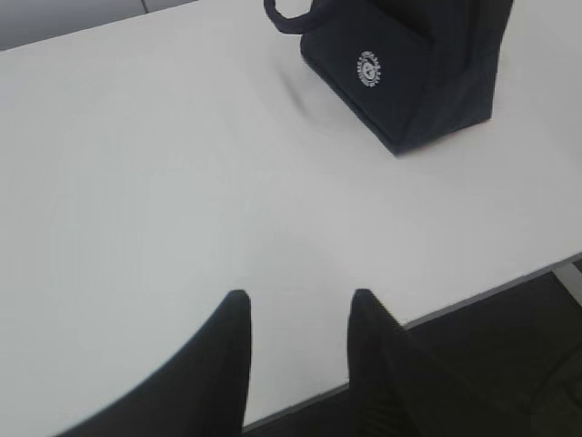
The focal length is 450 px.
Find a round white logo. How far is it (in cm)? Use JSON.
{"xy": [370, 69], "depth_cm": 44.6}
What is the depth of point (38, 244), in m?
0.43
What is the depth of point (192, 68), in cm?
58.4
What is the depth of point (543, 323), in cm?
114.0
